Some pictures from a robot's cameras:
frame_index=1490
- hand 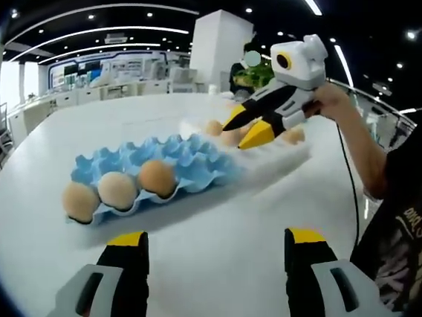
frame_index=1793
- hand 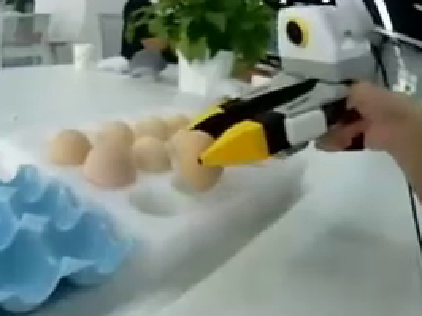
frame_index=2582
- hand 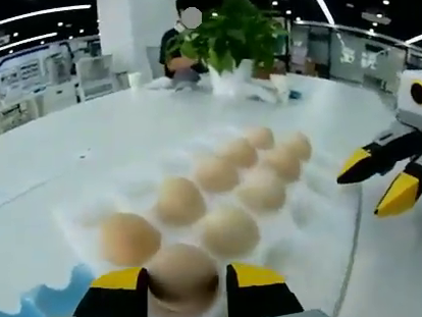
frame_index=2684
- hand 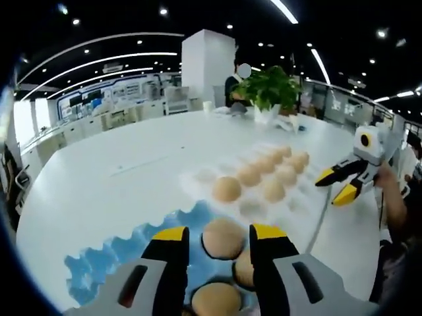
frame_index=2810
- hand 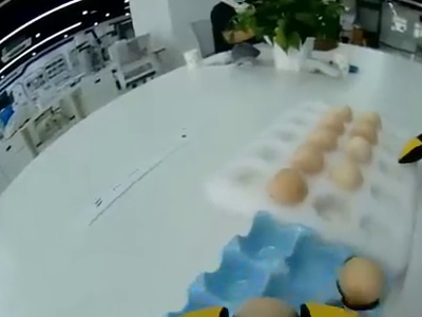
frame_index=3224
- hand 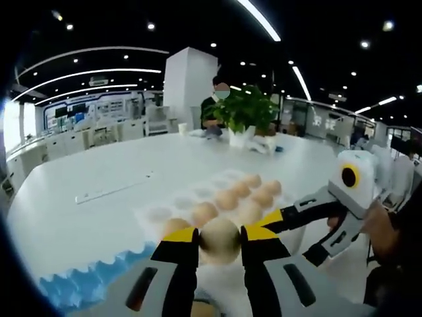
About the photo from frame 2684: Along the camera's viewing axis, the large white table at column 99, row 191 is 22.6cm out.
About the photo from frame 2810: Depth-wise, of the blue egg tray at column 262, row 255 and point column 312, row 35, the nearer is the blue egg tray at column 262, row 255.
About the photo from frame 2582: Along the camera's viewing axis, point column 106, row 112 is 59.8cm out.
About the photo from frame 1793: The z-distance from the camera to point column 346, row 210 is 37.0cm.
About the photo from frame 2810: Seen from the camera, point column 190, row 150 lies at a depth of 38.9cm.
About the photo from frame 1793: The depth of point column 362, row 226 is 34.3cm.
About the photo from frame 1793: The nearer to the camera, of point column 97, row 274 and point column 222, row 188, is point column 97, row 274.
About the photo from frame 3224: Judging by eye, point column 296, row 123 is 526.2cm from the camera.
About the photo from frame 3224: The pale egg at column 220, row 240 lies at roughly 9.6cm from the camera.
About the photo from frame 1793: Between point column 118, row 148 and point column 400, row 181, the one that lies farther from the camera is point column 400, row 181.
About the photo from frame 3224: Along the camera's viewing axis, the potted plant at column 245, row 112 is 58.2cm out.
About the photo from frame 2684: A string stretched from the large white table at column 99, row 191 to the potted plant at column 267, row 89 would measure 71.2cm.
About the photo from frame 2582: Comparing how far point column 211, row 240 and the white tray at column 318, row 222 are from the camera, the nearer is point column 211, row 240.
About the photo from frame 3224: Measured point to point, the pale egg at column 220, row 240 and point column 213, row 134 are 81.6cm apart.
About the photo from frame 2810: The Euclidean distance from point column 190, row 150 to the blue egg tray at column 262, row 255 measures 24.4cm.
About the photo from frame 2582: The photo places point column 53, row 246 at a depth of 16.0cm.
